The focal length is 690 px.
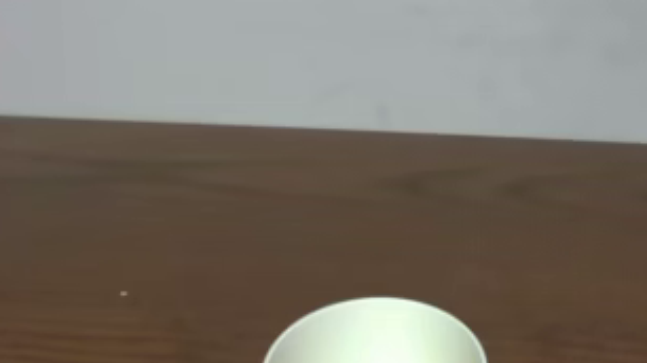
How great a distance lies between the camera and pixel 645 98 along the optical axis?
54.4 cm

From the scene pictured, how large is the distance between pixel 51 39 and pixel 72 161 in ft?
0.376

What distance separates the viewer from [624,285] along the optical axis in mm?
395

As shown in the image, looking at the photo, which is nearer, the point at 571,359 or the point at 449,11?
the point at 571,359

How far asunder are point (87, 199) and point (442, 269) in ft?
0.861

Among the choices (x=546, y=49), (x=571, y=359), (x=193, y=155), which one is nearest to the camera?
(x=571, y=359)

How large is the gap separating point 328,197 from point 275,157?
84 millimetres

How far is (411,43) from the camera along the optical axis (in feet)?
1.852

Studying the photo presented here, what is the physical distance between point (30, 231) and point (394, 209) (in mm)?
241

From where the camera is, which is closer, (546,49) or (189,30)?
(546,49)

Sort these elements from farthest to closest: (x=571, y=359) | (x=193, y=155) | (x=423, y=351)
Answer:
(x=193, y=155)
(x=571, y=359)
(x=423, y=351)

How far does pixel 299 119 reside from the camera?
616mm

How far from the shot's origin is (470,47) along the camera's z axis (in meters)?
0.556

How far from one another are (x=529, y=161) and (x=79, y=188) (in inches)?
13.62

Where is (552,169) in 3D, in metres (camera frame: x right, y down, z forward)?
(0.185, -0.010, 0.535)

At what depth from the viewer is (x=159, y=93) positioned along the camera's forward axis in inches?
24.81

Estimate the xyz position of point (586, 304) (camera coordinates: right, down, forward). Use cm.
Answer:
(15.4, 7.2, 38.1)

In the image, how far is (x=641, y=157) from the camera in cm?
55.2

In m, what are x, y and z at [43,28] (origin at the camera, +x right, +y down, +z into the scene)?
(-0.225, -0.124, 0.623)

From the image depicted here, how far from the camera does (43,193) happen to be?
53.6cm

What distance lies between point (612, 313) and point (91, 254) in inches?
12.69

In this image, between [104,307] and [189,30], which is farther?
[189,30]

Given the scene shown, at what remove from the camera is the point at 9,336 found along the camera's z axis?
390 millimetres
